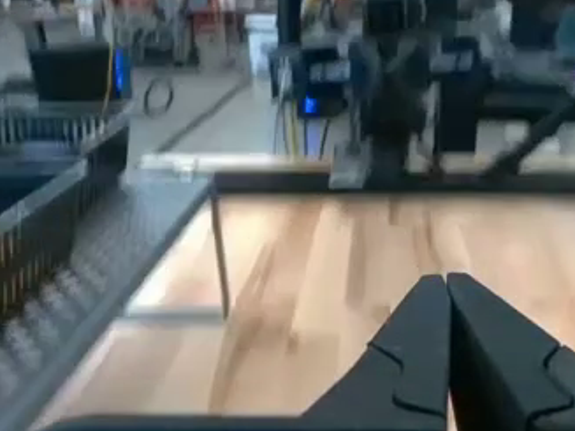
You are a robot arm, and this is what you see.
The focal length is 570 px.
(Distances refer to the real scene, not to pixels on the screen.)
Determine the distance from the spot at <510, 398> to the spot at <291, 29>. Use a full sentence. The estimated distance from the spot at <291, 29> to the spot at <510, 398> is 117.5 cm.
delta depth the spot at <136, 277> vs the spot at <510, 398>? Use a full sentence. The front-to-back separation from the spot at <510, 398> back to the spot at <136, 277> is 27.9 cm.
How much distance lies between the spot at <166, 53> and the spot at <2, 48>, point to point? Use a full sentence. The vector from the spot at <166, 53> to the spot at <2, 48> has a length of 130.4 cm.
depth of the spot at <291, 29>
Use a full sentence. Measured from the camera, the spot at <291, 29> is 116.7 cm away.
